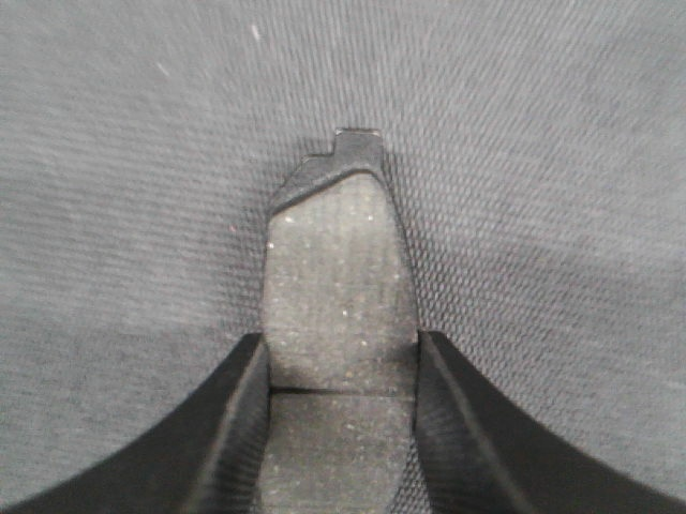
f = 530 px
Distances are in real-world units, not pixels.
How much is the distance from the spot at pixel (x=287, y=484) to the spot at pixel (x=20, y=78)? -> Around 112 mm.
Determine the distance from the spot at pixel (x=139, y=353) to the spot at pixel (x=62, y=184). -> Around 47 mm.
distance camera the spot at pixel (x=31, y=140) -> Around 130 mm.
How far off is the spot at pixel (x=30, y=250) from whoever took this picture? -> Around 134 mm.
whether the spot at pixel (x=139, y=353) is farther from the viewer than the spot at pixel (x=287, y=484)
(yes/no) -> Yes.
What's the z-distance of the spot at pixel (x=20, y=78) from the camera? -> Around 127 mm.
How much distance separates the camera from the spot at pixel (x=462, y=123)? -> Around 127 mm.
Length of the straight line joining the spot at pixel (x=30, y=250) and the spot at pixel (x=31, y=140)? -> Around 27 mm.
